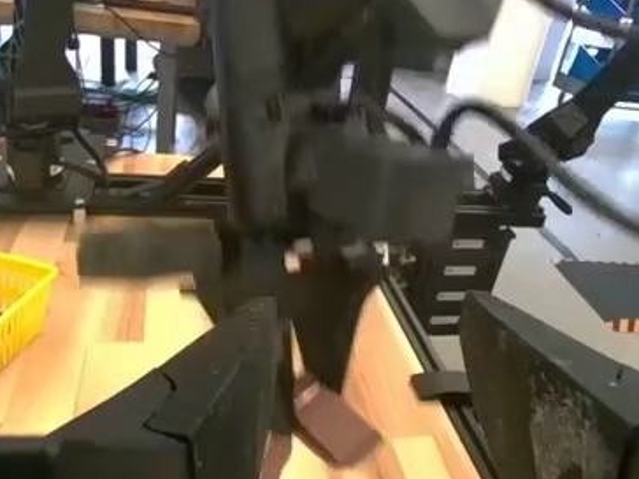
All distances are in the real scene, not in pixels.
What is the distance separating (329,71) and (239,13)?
0.041 metres

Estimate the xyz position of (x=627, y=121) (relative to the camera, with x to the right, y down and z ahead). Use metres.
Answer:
(2.626, -1.004, 4.760)

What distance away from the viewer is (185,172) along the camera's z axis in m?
0.647

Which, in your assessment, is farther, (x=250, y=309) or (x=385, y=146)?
(x=385, y=146)

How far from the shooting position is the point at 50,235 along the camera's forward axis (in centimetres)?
58.8

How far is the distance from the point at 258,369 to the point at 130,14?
187.8cm

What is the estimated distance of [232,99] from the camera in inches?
8.88

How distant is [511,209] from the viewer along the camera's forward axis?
2.517ft

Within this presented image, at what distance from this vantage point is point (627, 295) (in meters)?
2.347

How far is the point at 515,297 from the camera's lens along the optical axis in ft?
7.267

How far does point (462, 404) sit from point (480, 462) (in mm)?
57

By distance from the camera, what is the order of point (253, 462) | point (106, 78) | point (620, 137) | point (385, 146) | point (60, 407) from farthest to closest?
point (620, 137) > point (106, 78) > point (60, 407) > point (385, 146) > point (253, 462)

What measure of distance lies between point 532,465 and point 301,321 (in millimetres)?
194

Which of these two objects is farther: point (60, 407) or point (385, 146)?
point (60, 407)

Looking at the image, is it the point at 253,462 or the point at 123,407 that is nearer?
the point at 123,407

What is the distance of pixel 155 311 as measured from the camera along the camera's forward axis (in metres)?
0.509

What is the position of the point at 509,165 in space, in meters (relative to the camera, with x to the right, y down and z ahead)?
(0.258, -0.100, 0.764)

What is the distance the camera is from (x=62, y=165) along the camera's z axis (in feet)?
2.075

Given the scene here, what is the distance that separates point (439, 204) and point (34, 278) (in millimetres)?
367

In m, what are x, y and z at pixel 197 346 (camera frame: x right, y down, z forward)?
(-0.017, 0.015, 0.082)

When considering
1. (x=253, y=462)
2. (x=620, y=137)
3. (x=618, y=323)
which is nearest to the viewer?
(x=253, y=462)

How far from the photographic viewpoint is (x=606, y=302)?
2.280 meters

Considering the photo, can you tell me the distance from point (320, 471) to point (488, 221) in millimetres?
473
